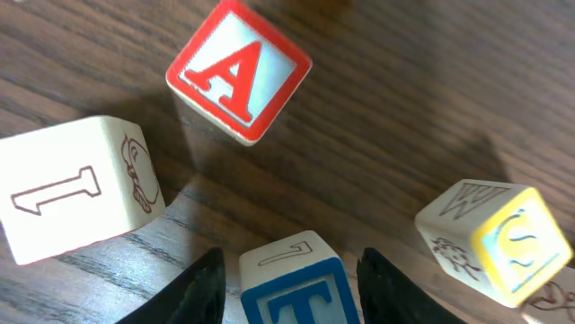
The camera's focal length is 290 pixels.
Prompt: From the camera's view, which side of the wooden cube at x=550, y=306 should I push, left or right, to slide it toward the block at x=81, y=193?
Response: right

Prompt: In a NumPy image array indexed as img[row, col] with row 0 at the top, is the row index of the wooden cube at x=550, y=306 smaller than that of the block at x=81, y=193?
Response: no

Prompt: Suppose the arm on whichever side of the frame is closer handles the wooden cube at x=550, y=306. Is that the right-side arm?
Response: yes

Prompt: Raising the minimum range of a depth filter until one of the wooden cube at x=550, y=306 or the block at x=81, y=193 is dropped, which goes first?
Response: the block

